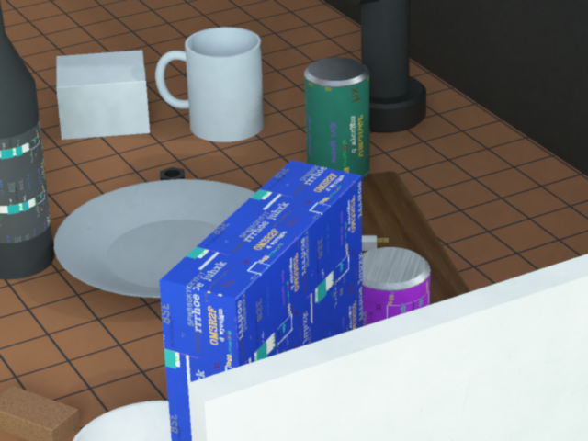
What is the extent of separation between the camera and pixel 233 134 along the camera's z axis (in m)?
1.925

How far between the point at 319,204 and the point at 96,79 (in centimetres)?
74.6

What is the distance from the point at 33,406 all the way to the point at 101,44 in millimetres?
792

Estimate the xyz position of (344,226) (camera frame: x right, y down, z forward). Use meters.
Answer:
(0.036, 0.004, 1.262)

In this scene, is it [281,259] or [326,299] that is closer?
[281,259]

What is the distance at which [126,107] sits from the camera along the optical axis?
1.933m

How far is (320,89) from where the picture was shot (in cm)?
177.5

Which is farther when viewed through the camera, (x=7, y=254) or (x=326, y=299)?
(x=7, y=254)

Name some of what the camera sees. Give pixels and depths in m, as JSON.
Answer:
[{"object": "plate", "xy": [142, 231], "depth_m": 1.752}, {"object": "mug", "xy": [220, 84], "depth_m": 1.894}]

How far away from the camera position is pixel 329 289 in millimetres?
1261

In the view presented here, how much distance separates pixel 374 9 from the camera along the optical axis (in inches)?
74.21

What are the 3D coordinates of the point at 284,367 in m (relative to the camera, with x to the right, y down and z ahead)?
(-0.005, 0.079, 0.947)

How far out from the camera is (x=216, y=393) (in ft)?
3.042

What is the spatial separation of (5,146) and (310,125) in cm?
34.0

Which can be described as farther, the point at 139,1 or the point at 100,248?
the point at 139,1

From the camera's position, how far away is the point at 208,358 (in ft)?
3.814

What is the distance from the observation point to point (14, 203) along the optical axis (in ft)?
5.409

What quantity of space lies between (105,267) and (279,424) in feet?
2.493
